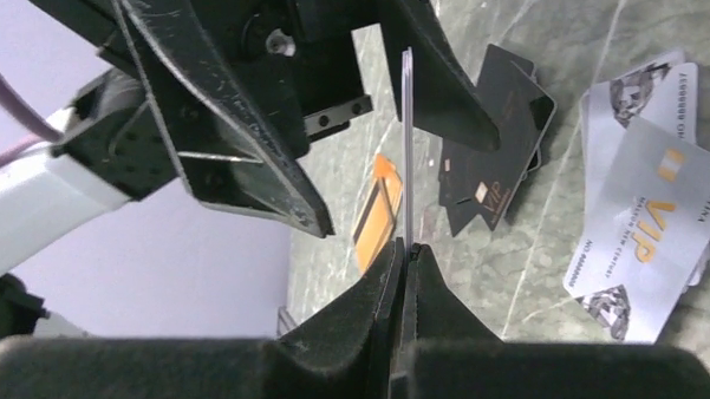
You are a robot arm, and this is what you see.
What's the real length of the card at (671, 184), longest dimension (inches)? 3.3
